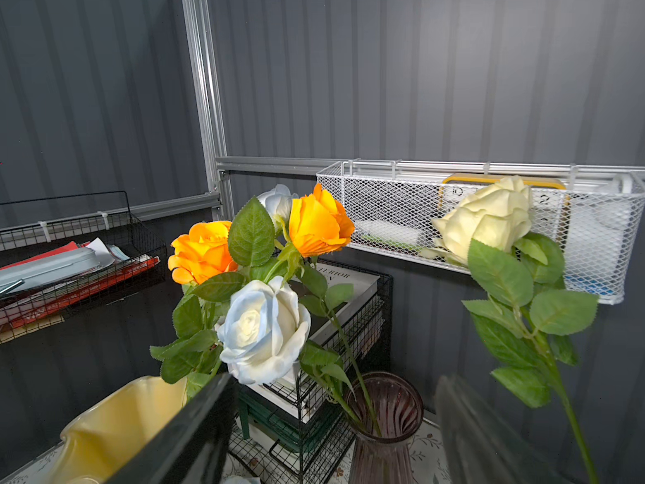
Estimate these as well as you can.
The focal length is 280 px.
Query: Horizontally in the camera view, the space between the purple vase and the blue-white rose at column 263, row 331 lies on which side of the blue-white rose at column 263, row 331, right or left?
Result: right
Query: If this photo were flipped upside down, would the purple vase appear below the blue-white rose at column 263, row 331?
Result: no
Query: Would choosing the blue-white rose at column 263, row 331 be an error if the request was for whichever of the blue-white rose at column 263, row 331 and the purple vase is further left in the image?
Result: no
